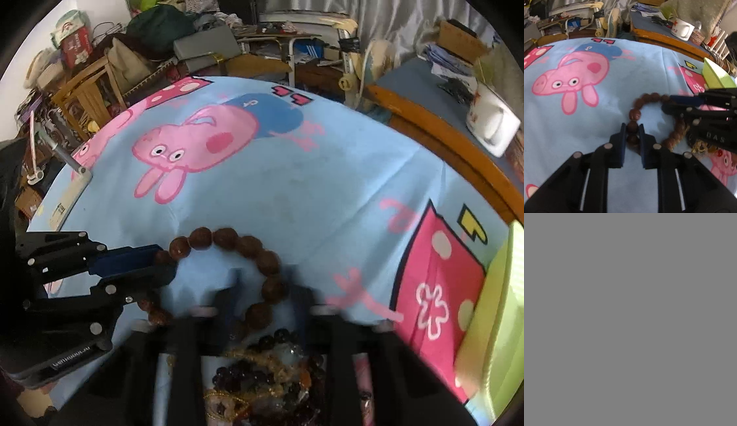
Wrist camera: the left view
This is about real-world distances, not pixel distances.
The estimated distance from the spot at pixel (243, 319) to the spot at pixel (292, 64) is 1556 millimetres.
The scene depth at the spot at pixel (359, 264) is 125 millimetres.
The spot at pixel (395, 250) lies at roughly 126 millimetres from the camera.
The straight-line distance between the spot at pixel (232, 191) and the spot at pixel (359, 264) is 113 millimetres.
